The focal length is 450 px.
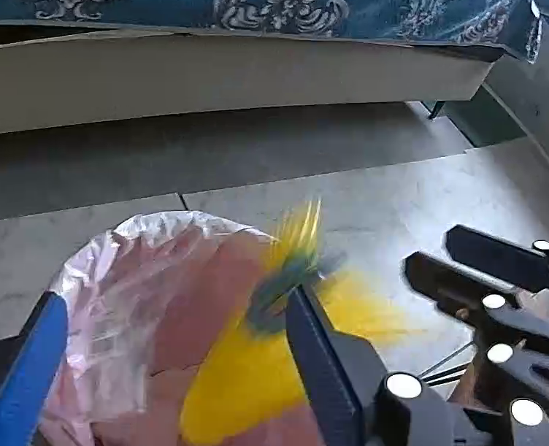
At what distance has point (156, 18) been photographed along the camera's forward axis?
0.487m

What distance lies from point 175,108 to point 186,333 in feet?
1.243

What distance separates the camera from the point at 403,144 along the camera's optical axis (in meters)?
1.159

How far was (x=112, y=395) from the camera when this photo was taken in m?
0.391

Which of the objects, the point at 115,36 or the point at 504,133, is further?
the point at 504,133

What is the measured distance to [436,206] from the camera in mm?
1043

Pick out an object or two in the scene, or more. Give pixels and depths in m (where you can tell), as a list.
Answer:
- wrapper [250, 391]
- bin [103, 247]: 0.345 m

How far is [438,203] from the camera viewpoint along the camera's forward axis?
105.4cm

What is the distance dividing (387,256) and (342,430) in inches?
32.31

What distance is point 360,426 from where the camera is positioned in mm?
78

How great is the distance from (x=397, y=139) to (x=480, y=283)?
1057 millimetres

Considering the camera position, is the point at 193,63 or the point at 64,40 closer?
the point at 64,40

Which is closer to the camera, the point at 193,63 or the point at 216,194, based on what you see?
the point at 193,63

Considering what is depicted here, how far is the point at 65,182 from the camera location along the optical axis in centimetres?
69.4

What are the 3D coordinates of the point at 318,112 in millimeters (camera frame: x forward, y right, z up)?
(1090, 115, 268)

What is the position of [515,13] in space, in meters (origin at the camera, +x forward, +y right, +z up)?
(0.866, 0.593, 0.461)

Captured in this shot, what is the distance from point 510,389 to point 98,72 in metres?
0.589

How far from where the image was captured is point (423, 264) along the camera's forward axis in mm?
180
